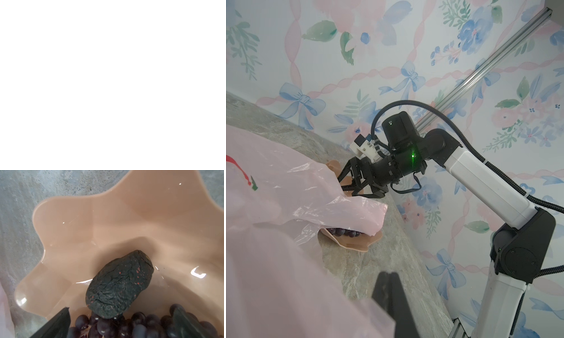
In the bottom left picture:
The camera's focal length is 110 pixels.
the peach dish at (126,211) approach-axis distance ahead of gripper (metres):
0.046
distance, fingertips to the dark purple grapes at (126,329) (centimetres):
5.2
